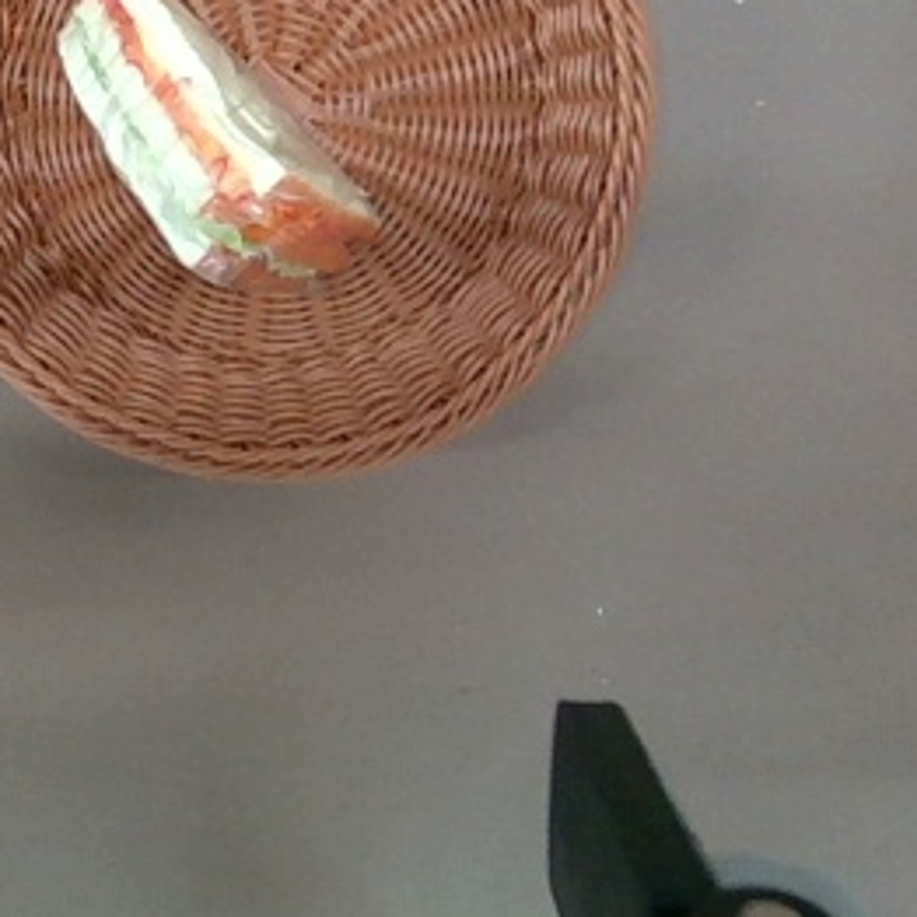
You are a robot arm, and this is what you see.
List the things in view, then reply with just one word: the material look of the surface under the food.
Wicker
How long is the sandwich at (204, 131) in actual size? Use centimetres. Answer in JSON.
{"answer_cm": 14.3}
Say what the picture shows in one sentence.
A wrapped sandwich lies in a round brown woven basket on a plain grey surface, with a dark gripper finger at the lower edge.
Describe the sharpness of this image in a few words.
Slightly blurry, low resolution
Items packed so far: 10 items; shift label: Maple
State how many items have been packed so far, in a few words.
10 items
